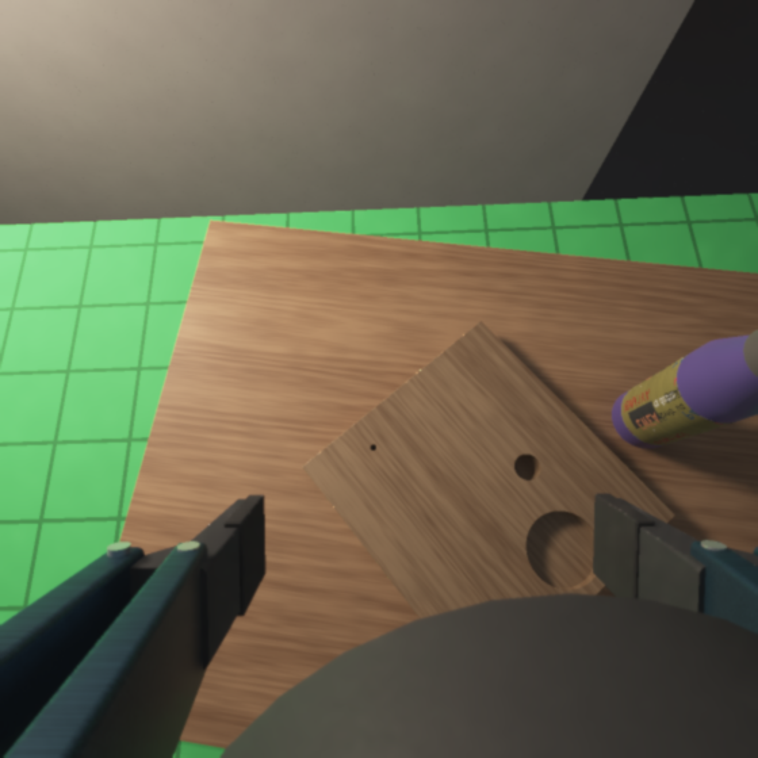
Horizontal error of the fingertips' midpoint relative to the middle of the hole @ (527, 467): 3.5 inches
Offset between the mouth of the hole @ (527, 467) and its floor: 0.5 inches
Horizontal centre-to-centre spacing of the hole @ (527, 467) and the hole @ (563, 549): 2.1 inches
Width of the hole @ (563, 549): 1.8 inches
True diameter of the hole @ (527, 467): 0.7 inches
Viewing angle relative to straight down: 18°
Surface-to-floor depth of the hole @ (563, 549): 0.4 inches
